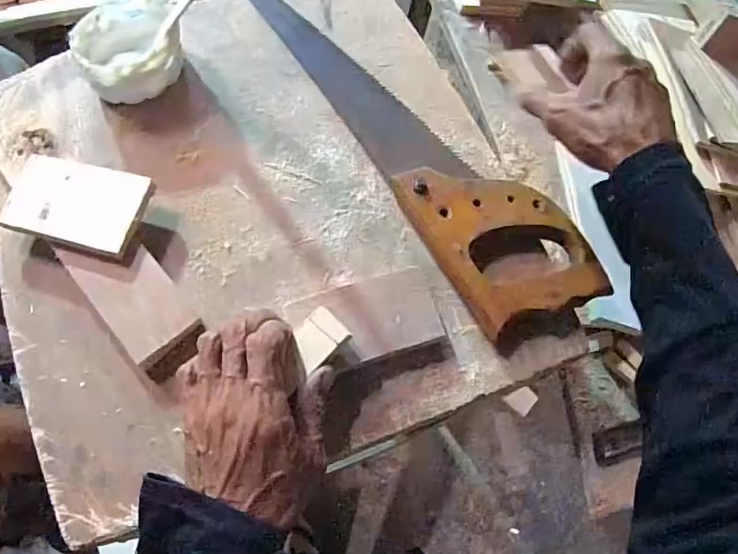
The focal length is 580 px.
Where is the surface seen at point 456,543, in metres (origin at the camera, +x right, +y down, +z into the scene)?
(0.216, 0.612, 1.235)

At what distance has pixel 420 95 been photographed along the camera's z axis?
46.6 cm

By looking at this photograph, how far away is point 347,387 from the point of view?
14.20 inches

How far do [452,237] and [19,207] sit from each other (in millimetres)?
314

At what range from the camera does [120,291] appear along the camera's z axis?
1.175ft

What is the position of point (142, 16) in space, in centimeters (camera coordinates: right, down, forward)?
(-18.5, -23.2, 43.4)

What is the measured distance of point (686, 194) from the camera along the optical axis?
0.972 feet

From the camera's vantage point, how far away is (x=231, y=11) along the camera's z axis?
49.0 cm

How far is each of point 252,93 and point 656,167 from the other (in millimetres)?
310

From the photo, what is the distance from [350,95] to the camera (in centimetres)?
46.0

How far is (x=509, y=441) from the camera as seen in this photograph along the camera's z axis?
4.445ft

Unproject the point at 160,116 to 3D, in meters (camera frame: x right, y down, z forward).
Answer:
(-0.165, -0.137, 0.437)

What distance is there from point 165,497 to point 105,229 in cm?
18.5

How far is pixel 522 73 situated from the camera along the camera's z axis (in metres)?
0.391

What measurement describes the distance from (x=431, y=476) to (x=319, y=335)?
1.063m

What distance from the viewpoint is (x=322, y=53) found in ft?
1.564

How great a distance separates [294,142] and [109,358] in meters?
0.212
